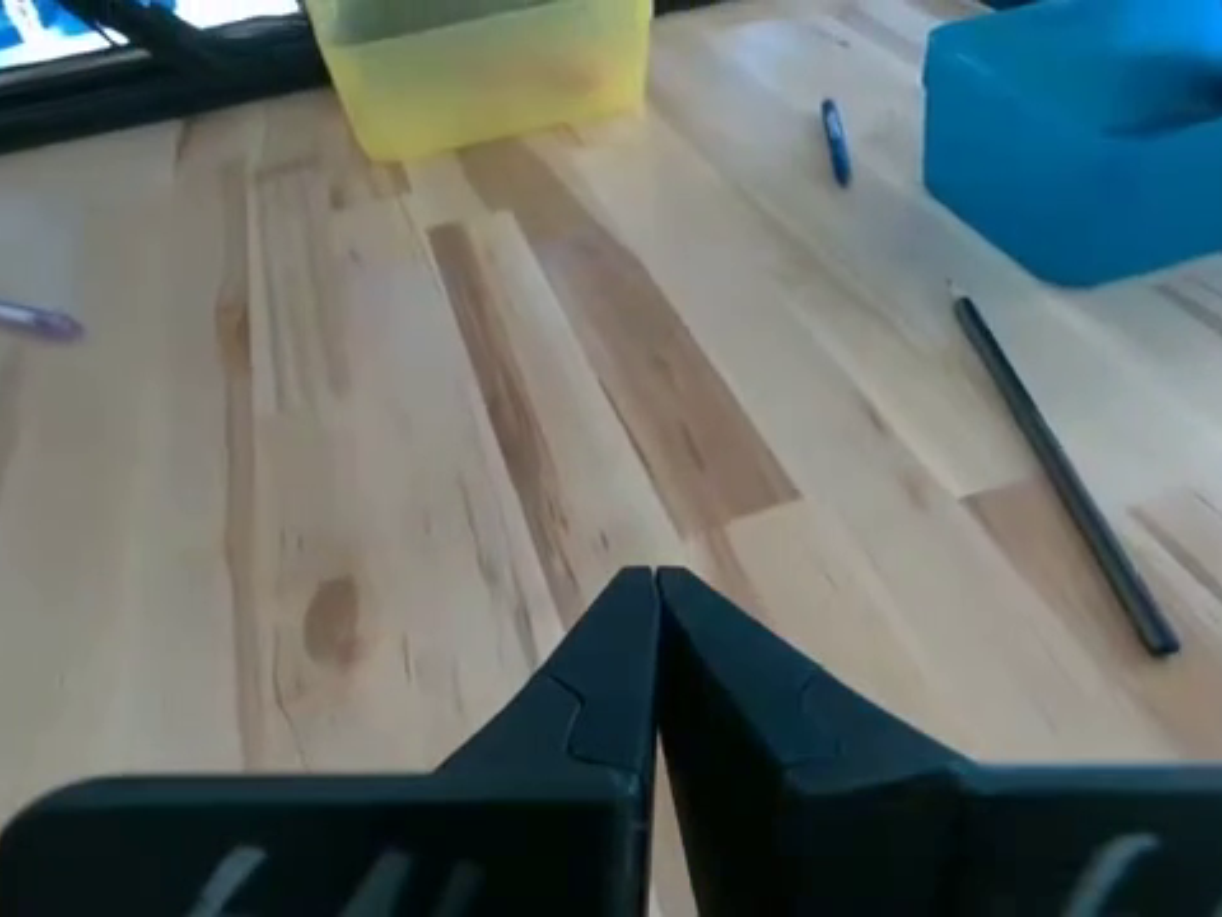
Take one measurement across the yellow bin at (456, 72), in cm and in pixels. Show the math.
Real size ≈ 17.3 cm
Edge pixels: (334, 80), (642, 80)
Apparent size = 642 - 334 = 308 px
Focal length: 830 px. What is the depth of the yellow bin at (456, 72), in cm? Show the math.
Depth = focal length × real size / apparent size = 830 × 17.3 / 308 = 46.6 cm
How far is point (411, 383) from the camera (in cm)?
32.7
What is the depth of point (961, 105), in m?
0.345
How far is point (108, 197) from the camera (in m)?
0.469
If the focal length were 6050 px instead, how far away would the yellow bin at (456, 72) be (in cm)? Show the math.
Depth = focal length × real size / apparent size = 6050 × 17.3 / 308 = 339.8 cm
